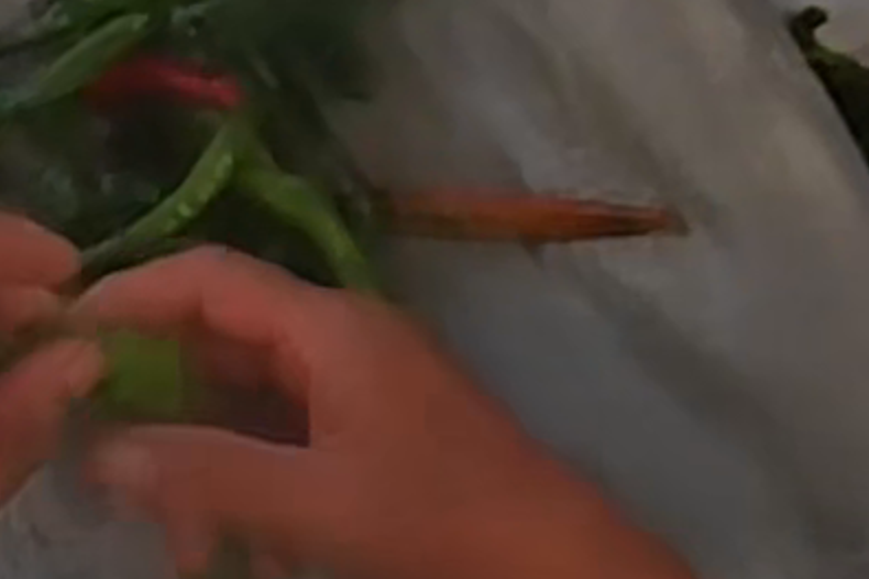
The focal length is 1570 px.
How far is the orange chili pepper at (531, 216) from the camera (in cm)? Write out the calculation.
Endpoints: (376, 208), (686, 226)
Physical size ≈ 9.4 cm
Size in the image = √((686 − 376)² + (226 − 208)²) = 311 px
Depth = focal length × physical size ÷ size in the image = 1570 × 9.4 ÷ 311 = 47.5 cm
